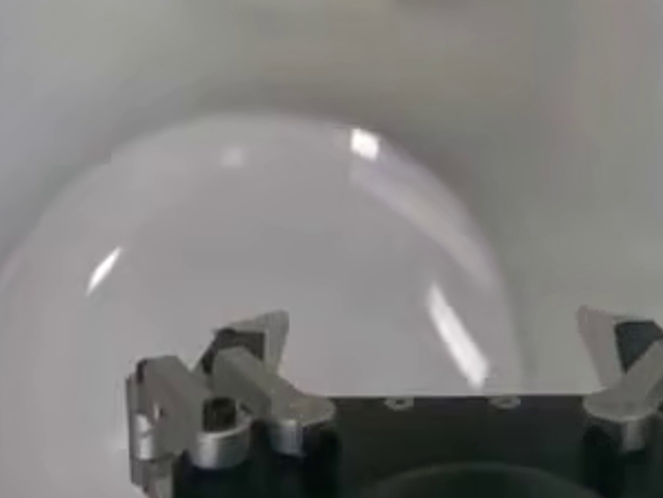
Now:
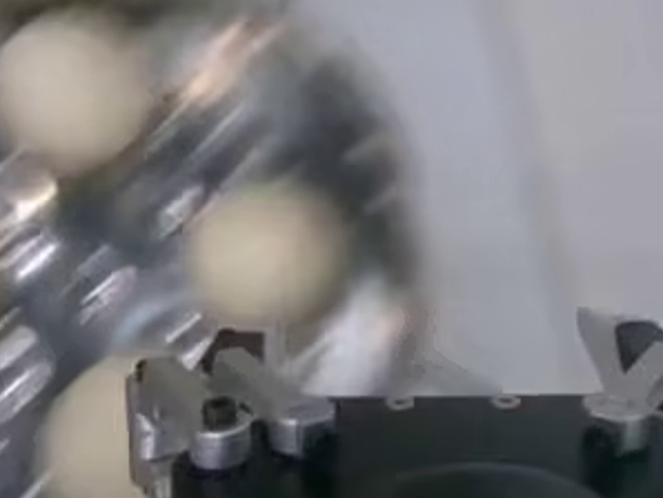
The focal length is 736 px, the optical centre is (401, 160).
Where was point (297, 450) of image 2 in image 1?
on the gripper
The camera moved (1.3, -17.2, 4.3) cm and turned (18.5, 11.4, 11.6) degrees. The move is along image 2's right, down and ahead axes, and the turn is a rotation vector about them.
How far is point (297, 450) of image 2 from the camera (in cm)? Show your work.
In image 1: it moves with the camera, so can't triangulate
Depth by eye ≈ 14.5 cm
